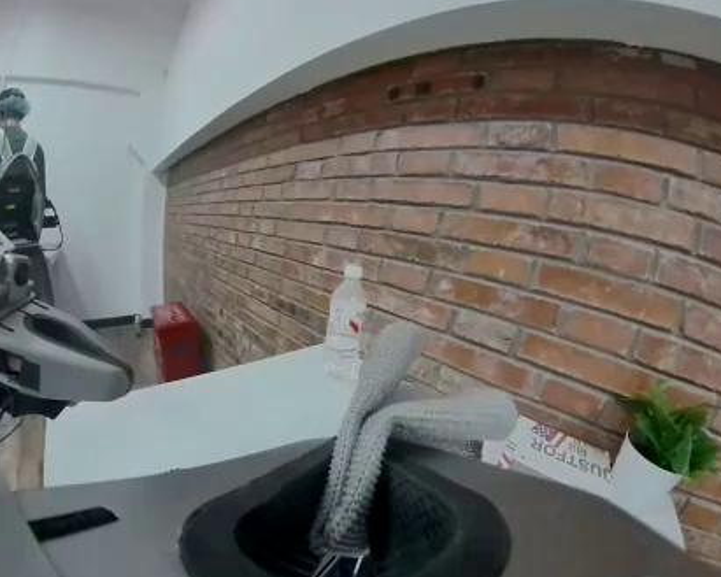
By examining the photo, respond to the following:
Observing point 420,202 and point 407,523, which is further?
point 420,202

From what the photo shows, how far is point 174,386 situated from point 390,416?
0.459 metres

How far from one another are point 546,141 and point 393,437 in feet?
1.651

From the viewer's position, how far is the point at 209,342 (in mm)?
1310

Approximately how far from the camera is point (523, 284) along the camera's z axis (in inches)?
15.79

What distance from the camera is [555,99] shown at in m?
0.342

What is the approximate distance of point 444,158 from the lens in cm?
47.9

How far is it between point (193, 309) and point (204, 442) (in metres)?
1.460

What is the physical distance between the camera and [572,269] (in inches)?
13.83

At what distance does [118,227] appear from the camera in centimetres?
182.6

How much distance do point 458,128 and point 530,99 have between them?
0.142 m

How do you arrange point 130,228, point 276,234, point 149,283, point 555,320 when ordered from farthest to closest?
1. point 149,283
2. point 130,228
3. point 276,234
4. point 555,320

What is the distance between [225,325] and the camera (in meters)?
1.145

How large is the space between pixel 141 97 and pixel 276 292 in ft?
8.463

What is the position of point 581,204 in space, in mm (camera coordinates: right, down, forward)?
(341, -135, 337)

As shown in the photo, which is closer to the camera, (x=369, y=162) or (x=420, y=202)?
(x=420, y=202)

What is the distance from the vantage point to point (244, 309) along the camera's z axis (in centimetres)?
100.2

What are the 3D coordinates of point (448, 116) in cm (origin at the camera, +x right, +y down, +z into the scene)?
(17.3, -34.1, 46.7)

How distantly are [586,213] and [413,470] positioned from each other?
1.511ft

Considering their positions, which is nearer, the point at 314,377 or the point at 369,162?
the point at 314,377

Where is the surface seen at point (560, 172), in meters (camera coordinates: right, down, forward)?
(0.319, -0.190, 0.354)

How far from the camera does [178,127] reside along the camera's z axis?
1256 millimetres

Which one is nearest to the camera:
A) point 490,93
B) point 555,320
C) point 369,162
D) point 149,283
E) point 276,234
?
point 555,320
